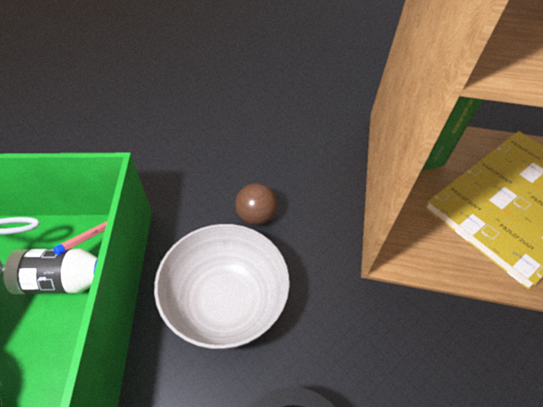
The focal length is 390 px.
From the viewpoint of this photo, the pencil near (79, 239) is 45.9 cm away.
The camera is separated from point (534, 161) by 60.5 cm.
The depth of point (385, 95) minus the depth of point (495, 327) comes out to 9.0 cm.
Given the book near (522, 206) and point (195, 305), the farther one from the lens is the book near (522, 206).
Checking point (530, 247) against point (176, 311), the one with less depth is point (176, 311).
The segment joining the pencil near (79, 239) and the book near (522, 206) has a length of 58.4 cm.
The camera sees the bowl near (221, 286) at a depth of 48.3 cm.
